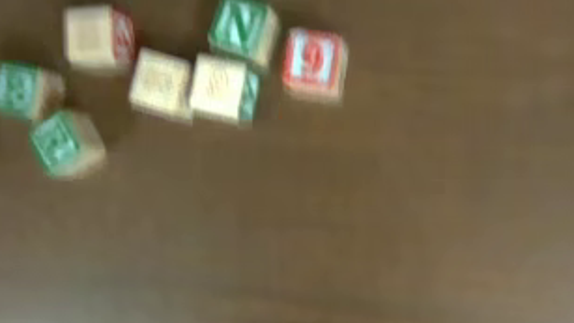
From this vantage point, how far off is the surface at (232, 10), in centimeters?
Depth: 36.3 cm.
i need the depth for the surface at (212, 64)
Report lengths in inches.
It's about 14.3 in away.
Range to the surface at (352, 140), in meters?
That's 0.376 m.
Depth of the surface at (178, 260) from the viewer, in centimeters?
About 39.7 cm from the camera.
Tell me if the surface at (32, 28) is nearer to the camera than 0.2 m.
no
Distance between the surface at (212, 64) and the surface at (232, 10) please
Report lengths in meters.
The distance is about 0.033 m.
